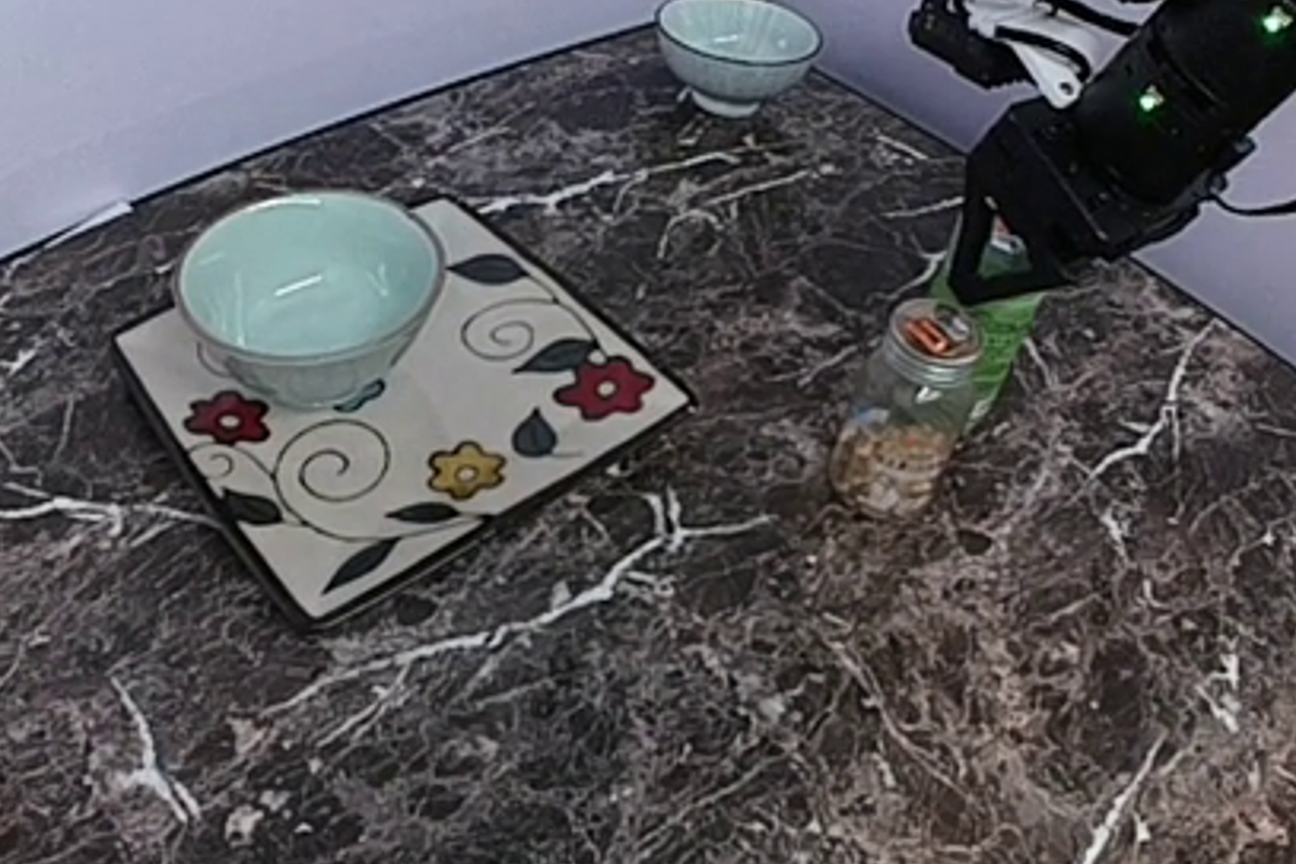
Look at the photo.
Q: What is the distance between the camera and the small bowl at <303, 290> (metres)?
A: 0.48 metres from the camera.
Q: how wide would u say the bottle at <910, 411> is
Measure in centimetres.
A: Something like 5 centimetres.
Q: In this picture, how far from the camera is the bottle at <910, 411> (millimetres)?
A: About 443 millimetres.
